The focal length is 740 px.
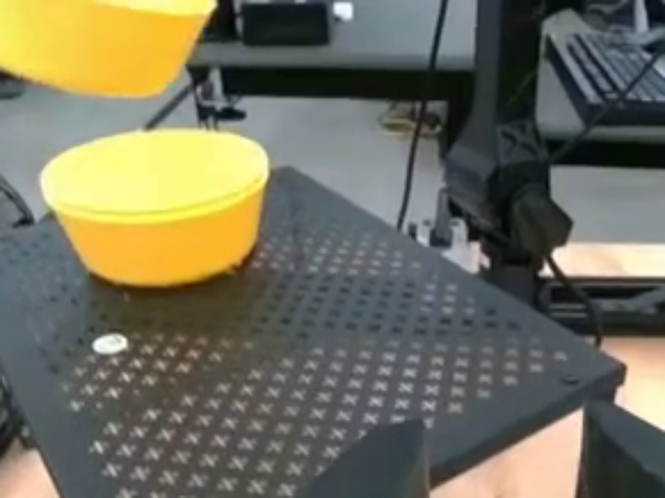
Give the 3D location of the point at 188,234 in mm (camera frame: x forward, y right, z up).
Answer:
(384, -70, 7)

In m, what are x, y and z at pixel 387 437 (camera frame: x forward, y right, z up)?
(0.092, 0.007, -0.024)

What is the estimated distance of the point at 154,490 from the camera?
0.277 metres

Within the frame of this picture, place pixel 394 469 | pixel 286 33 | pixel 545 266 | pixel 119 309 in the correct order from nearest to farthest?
pixel 394 469 → pixel 119 309 → pixel 545 266 → pixel 286 33

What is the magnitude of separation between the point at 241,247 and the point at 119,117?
3.854 m

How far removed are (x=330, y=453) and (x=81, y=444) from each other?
9.9cm

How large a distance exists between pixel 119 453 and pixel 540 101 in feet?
2.729

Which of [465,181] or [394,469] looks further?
[465,181]

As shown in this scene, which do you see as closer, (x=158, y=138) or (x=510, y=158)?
(x=158, y=138)

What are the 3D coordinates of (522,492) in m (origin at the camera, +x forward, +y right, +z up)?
(0.460, 0.123, -0.158)

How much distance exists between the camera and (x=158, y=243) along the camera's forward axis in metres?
0.385

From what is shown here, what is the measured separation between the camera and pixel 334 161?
133.60 inches

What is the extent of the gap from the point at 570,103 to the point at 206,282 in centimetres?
72.1

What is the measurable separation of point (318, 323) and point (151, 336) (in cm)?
8.1

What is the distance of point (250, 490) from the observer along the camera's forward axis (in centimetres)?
27.4

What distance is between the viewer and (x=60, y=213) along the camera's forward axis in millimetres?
397

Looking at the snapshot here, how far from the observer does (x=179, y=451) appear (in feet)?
0.971

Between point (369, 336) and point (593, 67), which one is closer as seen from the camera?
point (369, 336)

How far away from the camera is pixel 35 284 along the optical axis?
1.394 feet

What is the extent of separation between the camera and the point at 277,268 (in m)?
0.427

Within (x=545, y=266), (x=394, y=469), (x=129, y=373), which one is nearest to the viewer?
(x=394, y=469)

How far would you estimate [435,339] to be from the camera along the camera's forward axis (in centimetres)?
35.4

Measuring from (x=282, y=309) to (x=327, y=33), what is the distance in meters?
0.674
